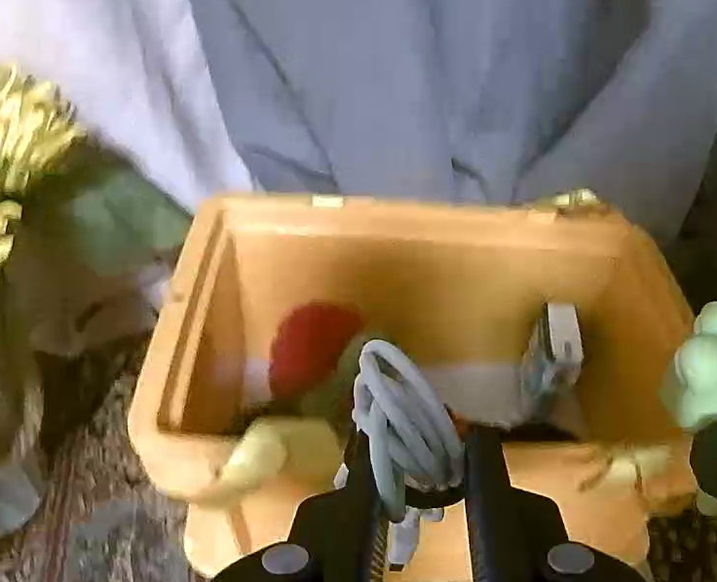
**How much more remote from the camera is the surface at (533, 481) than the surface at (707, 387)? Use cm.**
Looks like 12.1cm.

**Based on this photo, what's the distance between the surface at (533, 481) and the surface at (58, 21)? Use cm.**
Estimated: 32.8cm.

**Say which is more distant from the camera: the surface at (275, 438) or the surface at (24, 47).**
The surface at (24, 47) sits farther back.

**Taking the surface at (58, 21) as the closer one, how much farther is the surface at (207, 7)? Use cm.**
Around 7.4cm, I think.

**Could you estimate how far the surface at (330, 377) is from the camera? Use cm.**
Roughly 37.2cm from the viewpoint.

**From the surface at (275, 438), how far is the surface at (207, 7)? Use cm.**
The distance is about 27.0cm.

